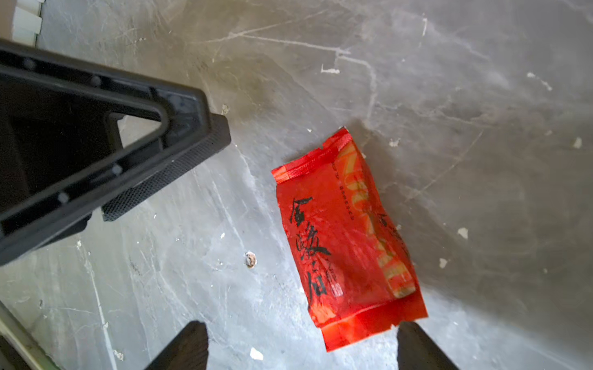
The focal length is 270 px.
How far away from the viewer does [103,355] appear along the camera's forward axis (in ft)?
0.845

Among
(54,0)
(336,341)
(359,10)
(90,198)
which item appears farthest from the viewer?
(54,0)

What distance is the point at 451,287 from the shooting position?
14.3 cm

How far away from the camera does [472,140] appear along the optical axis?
142 mm

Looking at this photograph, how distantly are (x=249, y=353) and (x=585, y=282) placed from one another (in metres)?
0.187

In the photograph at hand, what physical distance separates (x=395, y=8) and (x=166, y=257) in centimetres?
23.5

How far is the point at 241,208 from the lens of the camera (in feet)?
0.651

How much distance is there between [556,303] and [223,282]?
18.9 centimetres

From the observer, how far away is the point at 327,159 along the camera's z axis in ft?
0.503

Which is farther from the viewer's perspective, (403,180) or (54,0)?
(54,0)

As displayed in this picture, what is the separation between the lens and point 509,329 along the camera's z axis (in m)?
0.132

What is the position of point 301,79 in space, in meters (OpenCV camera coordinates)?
(0.004, -0.066, 0.184)

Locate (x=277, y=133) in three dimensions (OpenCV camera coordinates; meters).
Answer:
(-0.013, -0.033, 0.189)

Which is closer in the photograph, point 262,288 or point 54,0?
point 262,288

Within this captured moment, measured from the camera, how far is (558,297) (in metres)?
0.125

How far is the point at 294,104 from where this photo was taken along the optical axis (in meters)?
0.185

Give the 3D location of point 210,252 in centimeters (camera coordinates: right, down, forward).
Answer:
(-6.4, 4.8, 20.9)

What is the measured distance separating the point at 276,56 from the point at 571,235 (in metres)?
0.187

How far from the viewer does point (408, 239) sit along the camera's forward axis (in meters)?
0.153

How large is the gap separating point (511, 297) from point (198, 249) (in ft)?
0.645

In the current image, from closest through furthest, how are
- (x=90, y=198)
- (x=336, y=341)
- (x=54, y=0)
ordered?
(x=90, y=198) < (x=336, y=341) < (x=54, y=0)

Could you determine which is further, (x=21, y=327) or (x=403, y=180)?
(x=21, y=327)

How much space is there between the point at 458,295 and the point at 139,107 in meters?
0.163
